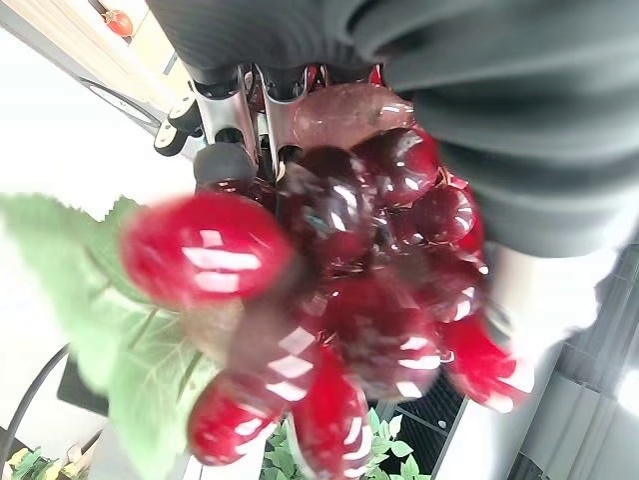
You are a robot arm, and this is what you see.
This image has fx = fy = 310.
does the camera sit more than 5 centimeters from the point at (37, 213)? Yes.
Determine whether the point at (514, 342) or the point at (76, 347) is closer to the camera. In the comparison between the point at (514, 342) and the point at (76, 347), the closer to the camera is the point at (514, 342).
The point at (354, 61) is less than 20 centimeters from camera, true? Yes.
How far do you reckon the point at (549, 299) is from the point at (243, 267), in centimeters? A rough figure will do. Measured in 3D, the distance from the point at (549, 299) to the point at (243, 267) is 7 centimeters.
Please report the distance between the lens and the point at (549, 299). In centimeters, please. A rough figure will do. Relative to the camera, the point at (549, 299) sits at a depth of 7 centimeters.
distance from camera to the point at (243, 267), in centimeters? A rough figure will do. The camera sees the point at (243, 267) at a depth of 8 centimeters.
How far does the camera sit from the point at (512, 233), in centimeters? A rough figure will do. The scene depth at the point at (512, 233) is 6 centimeters.
